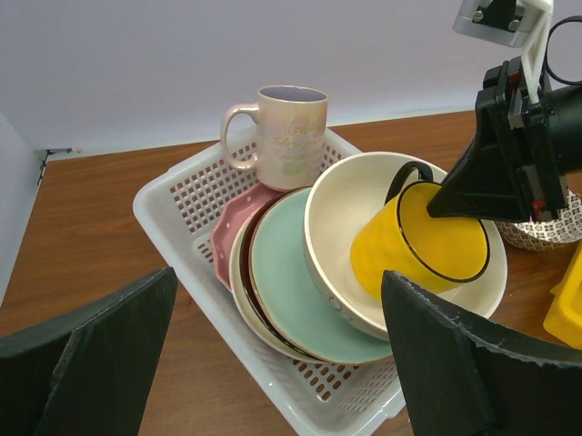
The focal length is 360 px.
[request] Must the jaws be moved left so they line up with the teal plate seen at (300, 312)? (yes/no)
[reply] no
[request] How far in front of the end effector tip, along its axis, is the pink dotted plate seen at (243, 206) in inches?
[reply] 9.6
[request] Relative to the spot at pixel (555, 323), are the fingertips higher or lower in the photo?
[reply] higher
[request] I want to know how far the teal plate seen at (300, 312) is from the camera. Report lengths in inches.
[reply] 13.2
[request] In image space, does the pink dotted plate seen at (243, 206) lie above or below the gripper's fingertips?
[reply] above
